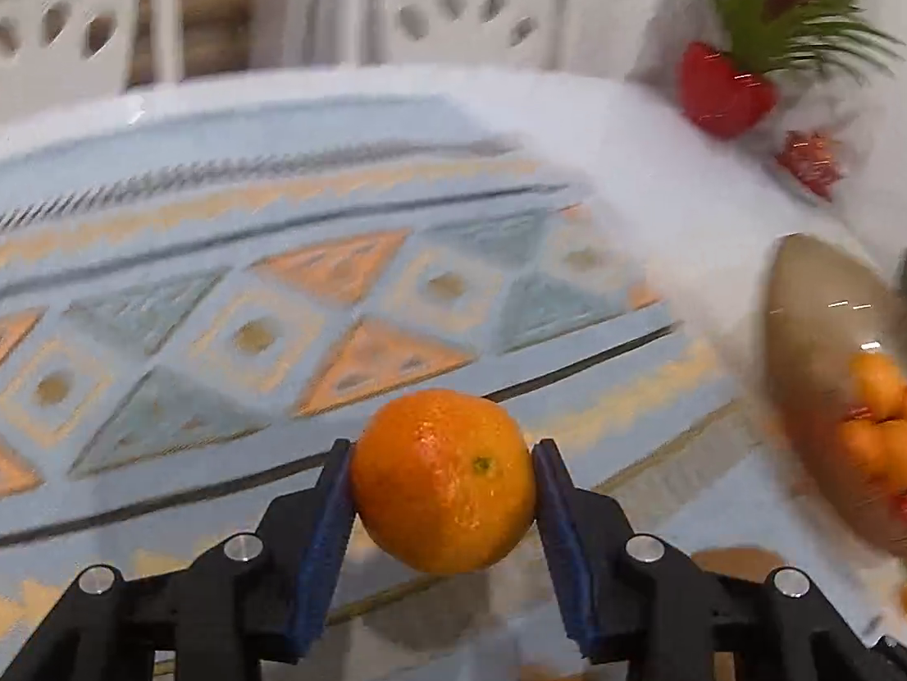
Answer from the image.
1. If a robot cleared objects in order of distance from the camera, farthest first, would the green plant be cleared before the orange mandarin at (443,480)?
yes
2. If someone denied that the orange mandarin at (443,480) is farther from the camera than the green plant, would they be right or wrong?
right
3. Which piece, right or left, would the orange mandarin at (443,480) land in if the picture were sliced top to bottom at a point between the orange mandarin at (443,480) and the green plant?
left
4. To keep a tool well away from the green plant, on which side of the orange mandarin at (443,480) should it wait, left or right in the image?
left
